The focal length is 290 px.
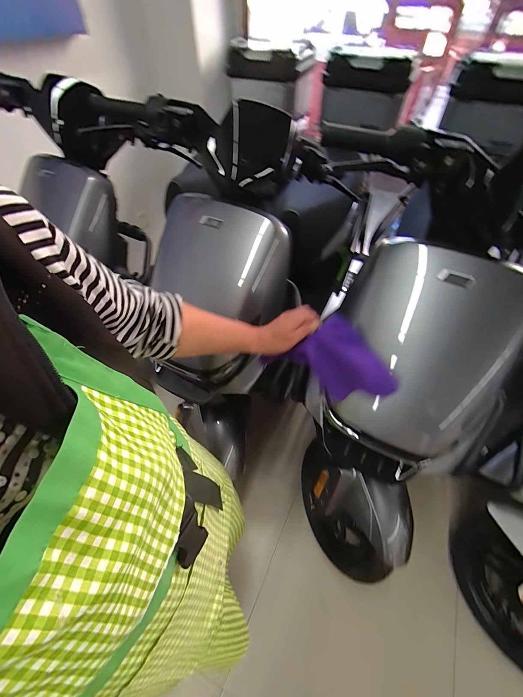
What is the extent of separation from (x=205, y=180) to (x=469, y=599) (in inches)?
65.72

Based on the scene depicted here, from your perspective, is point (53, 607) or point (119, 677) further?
point (119, 677)

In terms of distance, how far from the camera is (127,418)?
8.48 inches

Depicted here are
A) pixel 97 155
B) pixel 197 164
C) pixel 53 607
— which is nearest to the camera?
pixel 53 607

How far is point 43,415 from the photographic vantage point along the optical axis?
15.2cm

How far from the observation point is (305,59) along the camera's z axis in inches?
57.17

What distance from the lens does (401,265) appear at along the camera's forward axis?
0.708 meters

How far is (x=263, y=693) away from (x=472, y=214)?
1344 mm

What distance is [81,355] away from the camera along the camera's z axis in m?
0.200

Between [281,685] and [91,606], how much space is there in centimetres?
110.6

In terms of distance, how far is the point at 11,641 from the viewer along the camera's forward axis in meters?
0.121

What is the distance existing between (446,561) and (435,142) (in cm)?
124.5

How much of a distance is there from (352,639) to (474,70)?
8.006 ft

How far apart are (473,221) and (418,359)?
0.494 m

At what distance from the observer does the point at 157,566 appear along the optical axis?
8.22 inches

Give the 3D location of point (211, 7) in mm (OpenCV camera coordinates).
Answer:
(-203, -1400, 1193)

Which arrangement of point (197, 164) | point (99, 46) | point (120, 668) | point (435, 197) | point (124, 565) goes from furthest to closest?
point (99, 46), point (197, 164), point (435, 197), point (120, 668), point (124, 565)

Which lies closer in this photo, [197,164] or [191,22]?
[197,164]

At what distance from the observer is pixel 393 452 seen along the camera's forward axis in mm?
615

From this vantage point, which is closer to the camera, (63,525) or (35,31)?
(63,525)

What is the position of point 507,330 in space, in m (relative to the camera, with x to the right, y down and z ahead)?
(0.611, -0.044, 0.722)

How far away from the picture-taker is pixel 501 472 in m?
0.785

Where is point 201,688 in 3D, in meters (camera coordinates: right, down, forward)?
(-0.175, 0.989, 0.846)
